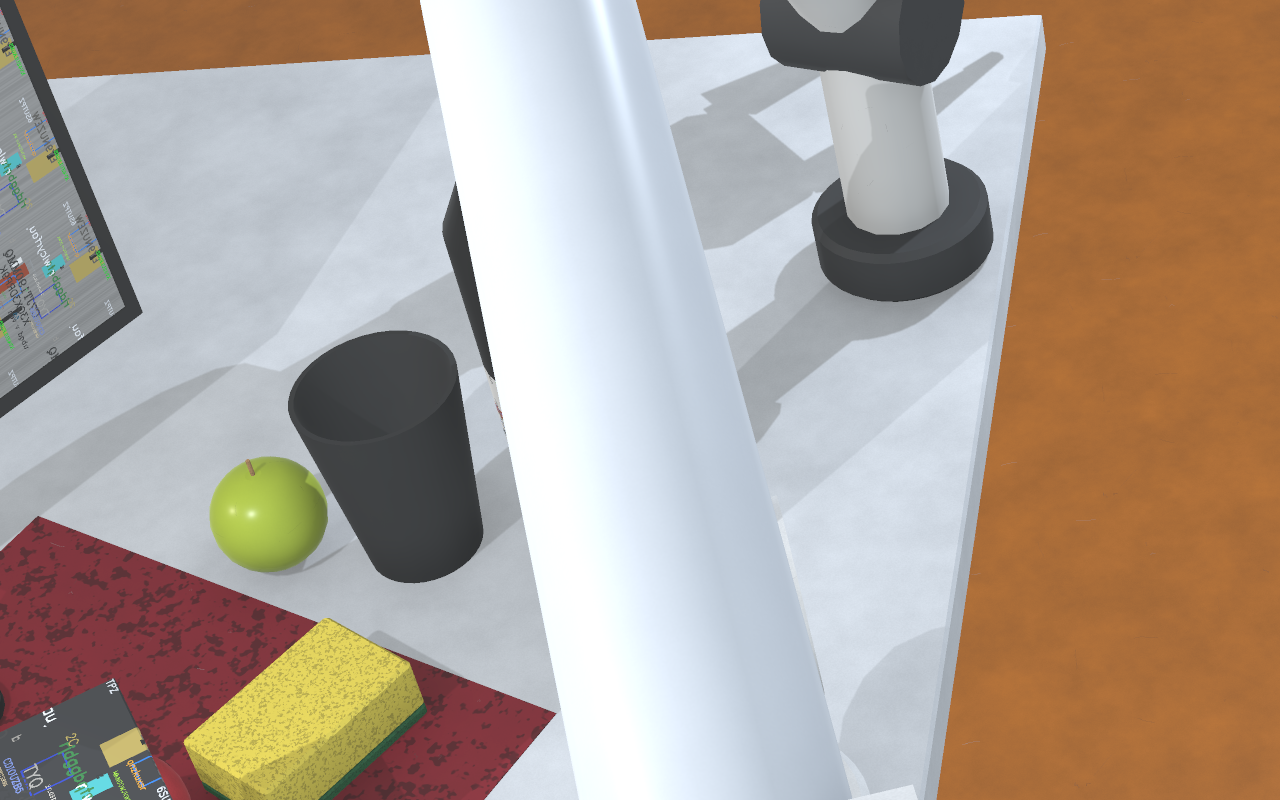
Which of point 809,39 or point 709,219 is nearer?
point 809,39

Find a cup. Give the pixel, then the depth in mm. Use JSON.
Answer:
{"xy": [404, 470], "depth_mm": 1390}

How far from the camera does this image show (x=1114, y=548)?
2.43m

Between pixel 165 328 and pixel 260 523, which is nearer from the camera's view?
pixel 260 523

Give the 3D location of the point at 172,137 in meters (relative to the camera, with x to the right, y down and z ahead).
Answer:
(-0.319, -0.179, 1.846)

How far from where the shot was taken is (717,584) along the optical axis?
68.4 cm

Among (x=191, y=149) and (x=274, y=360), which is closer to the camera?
(x=274, y=360)

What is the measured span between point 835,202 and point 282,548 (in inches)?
15.07

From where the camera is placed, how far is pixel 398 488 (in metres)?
1.40

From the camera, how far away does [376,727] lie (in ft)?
4.43

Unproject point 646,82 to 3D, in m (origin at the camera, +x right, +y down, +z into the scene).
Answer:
(0.002, -0.095, 0.813)

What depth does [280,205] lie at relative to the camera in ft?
5.76

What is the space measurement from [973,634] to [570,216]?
167.0 cm

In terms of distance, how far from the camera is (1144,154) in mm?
2858

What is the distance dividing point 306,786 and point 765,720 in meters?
0.70

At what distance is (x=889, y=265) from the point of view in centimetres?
152.9

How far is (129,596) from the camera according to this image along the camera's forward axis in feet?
4.89

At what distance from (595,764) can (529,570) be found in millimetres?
773
